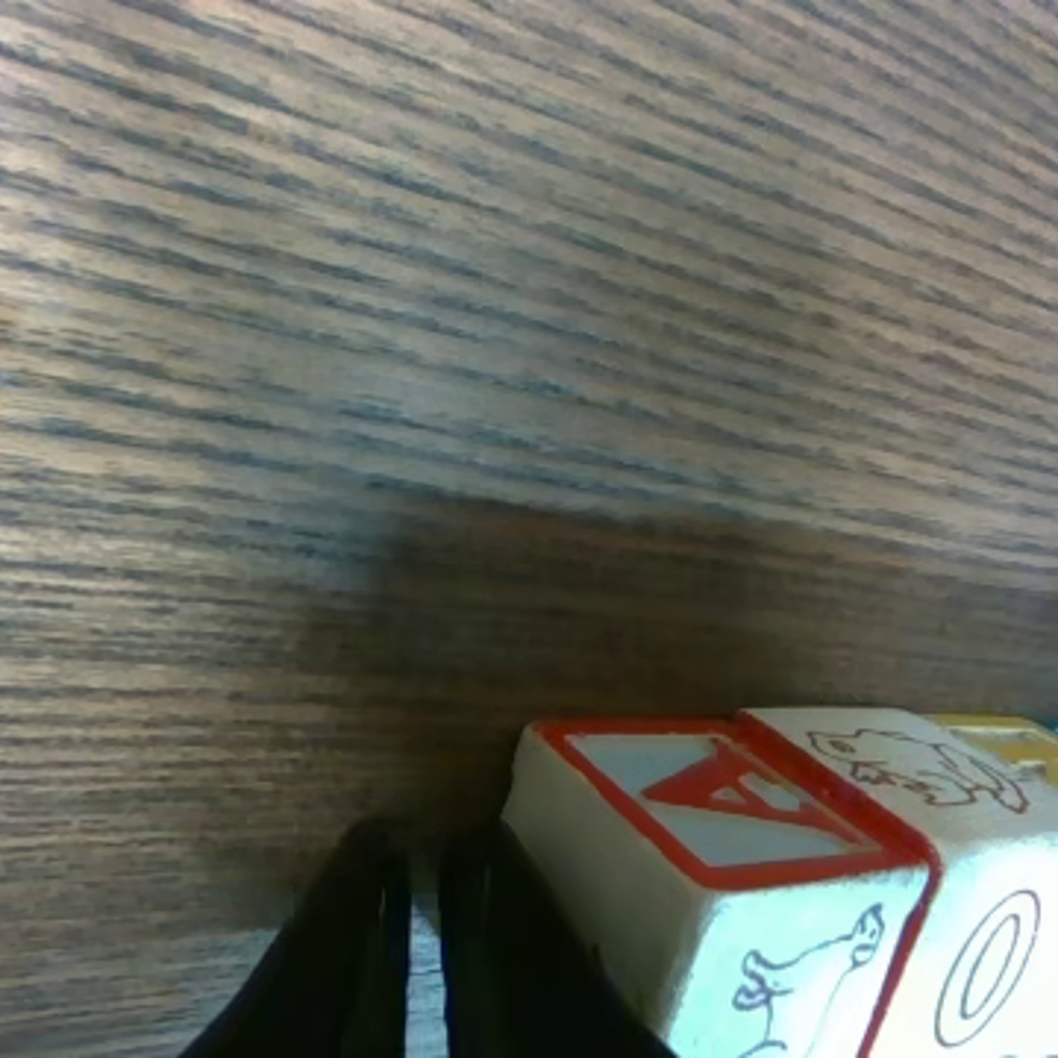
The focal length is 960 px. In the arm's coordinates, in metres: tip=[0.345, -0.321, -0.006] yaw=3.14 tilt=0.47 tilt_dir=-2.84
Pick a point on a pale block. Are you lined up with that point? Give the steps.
Pale block: at (739, 883)
Going straight down, the gripper lands at: (414, 844)
Offset right in the image ~ 0.016 m
Offset up in the image ~ 0.011 m, after correcting for the viewing angle (in raw pixels, the point is below the landing spot)
Image right, in the arm's axes = (cos(yaw), sin(yaw)) = (cos(3.14), sin(3.14)) = (-1.000, 0.002)
Image up, in the arm's axes = (-sin(yaw), cos(yaw)) = (-0.002, -1.000)
Move = offset right * image right + offset up * image up = 0.016 * (-1.000, 0.002) + 0.011 * (-0.002, -1.000) = (-0.016, -0.011) m
Target = tip + move = (0.345, -0.321) + (-0.016, -0.011) = (0.329, -0.332) m
Distance to move = sqrt((-0.016)**2 + (-0.011)**2) = 0.019 m
Lined up (within 0.02 m)? 0.019 < 0.02, so yes
